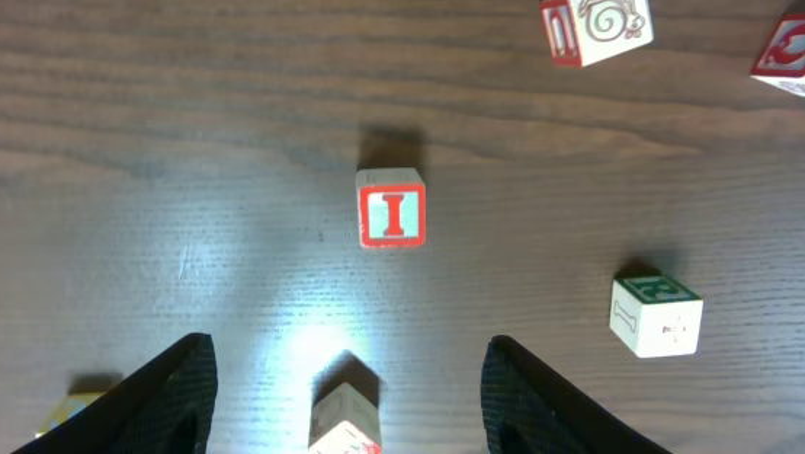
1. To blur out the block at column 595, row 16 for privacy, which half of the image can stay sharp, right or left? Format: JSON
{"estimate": "left"}
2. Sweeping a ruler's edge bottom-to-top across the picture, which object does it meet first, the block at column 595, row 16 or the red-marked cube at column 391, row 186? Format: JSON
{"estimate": "the red-marked cube"}
